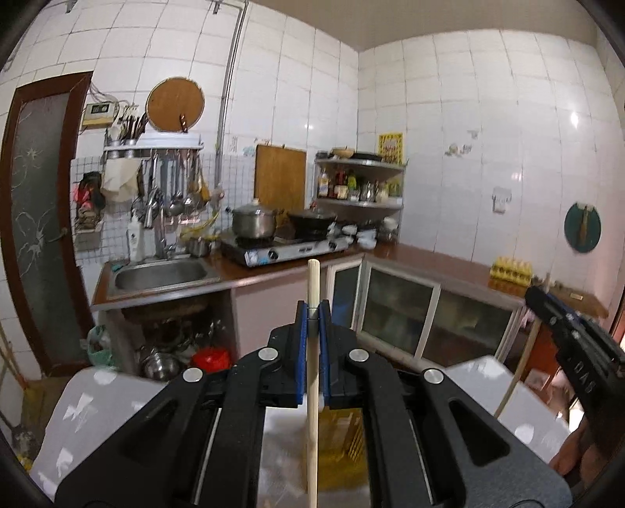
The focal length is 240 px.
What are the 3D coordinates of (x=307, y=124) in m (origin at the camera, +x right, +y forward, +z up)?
(-0.038, 1.746, 0.999)

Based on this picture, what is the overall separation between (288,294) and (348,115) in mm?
1751

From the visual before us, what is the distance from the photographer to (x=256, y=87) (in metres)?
1.38

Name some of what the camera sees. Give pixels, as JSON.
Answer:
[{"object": "pale wooden chopstick", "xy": [313, 351]}]

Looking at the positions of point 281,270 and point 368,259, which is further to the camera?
point 368,259

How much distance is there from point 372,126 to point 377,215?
857mm

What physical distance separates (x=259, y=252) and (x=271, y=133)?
0.94 meters

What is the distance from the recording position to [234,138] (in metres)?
1.39

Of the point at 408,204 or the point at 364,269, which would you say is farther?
the point at 408,204

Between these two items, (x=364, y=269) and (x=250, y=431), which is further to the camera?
(x=364, y=269)

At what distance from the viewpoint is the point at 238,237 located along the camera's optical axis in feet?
4.17

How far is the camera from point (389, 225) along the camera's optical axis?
190.1 cm

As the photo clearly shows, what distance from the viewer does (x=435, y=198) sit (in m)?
1.68

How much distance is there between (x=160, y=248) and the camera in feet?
3.88

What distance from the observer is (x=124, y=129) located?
867 millimetres

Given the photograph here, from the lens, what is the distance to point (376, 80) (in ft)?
6.11

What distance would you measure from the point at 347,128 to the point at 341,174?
0.59m

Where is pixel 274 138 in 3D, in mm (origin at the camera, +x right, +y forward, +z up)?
(-271, 1589, 790)
